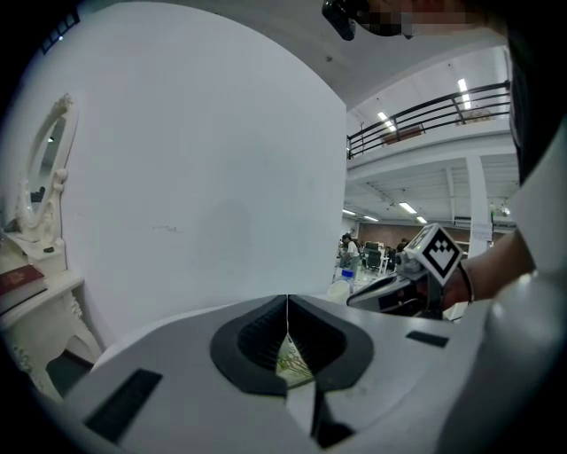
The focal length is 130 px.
From the look of it, pixel x=355, y=177 is 2676 mm from the camera.
From the look of it, pixel x=231, y=302 is 488 mm from the camera.
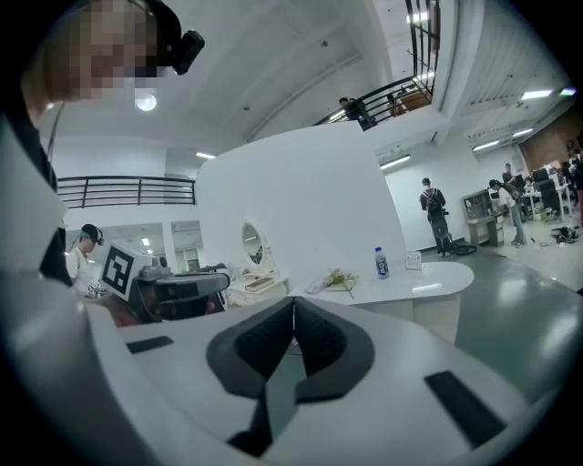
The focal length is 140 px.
From the look of it, pixel x=274, y=118 is 4855 mm from the camera.
From the look of it, pixel x=375, y=228 is 1030 mm from the camera.
